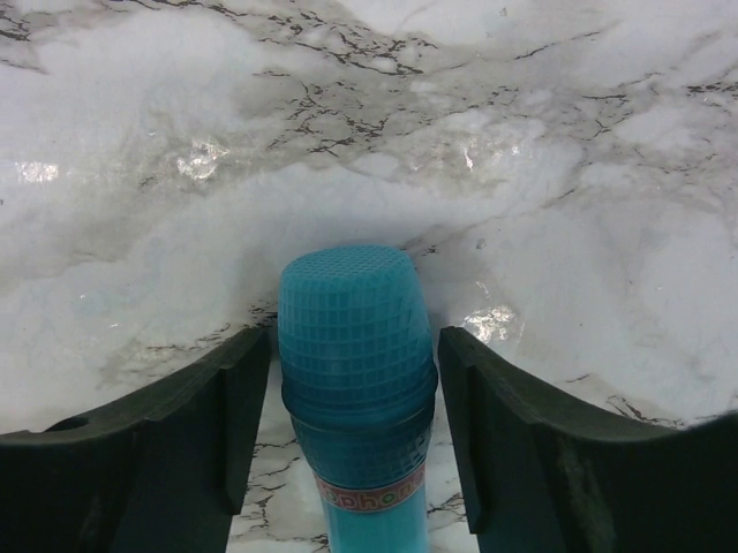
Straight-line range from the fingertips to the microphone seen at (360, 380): 3.2 cm.
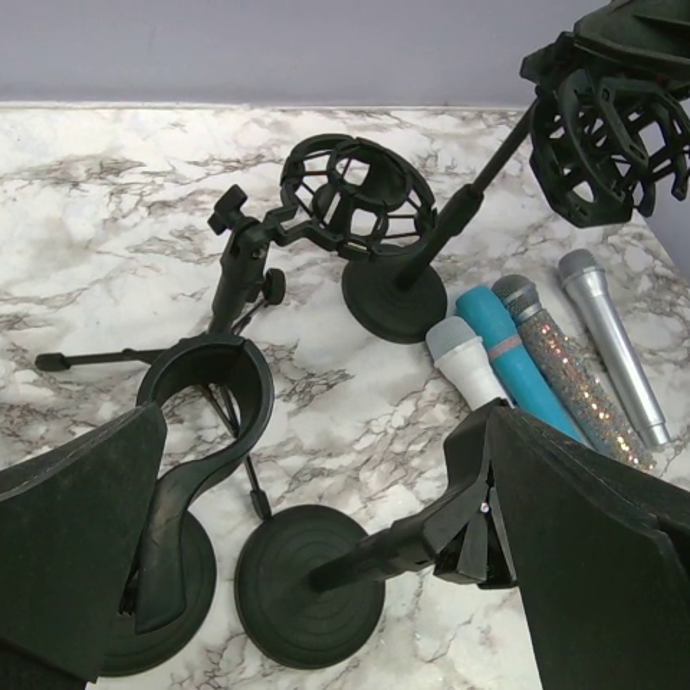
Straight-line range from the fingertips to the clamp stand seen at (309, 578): 27.6 cm.
